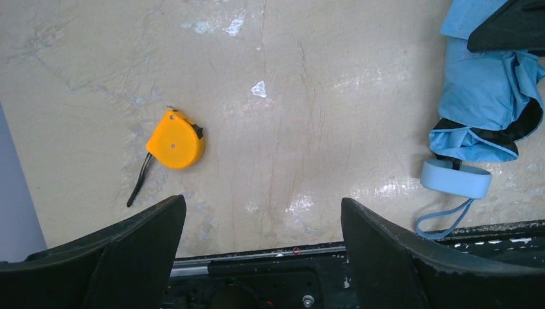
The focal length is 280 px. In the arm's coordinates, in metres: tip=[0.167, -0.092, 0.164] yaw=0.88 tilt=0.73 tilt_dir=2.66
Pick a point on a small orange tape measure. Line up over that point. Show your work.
Small orange tape measure: at (175, 145)
Spot straight below the gripper: (294, 160)
Gap right in the image: about -0.128 m
Gap up in the image: about 0.016 m
Image right, in the arm's axes = (cos(yaw), sin(yaw)) = (cos(0.88), sin(0.88)) = (0.637, 0.771)
Image up, in the arm's axes = (-sin(yaw), cos(yaw)) = (-0.771, 0.637)
Move = gap right * image right + gap up * image up = -0.128 * (0.637, 0.771) + 0.016 * (-0.771, 0.637) = (-0.094, -0.088) m
Target = tip + move = (0.167, -0.092) + (-0.094, -0.088) = (0.073, -0.180) m
Distance to move = sqrt((-0.094)^2 + (-0.088)^2) = 0.129 m
Lined up to begin with (within 0.02 m)? 0.129 >= 0.02, so no
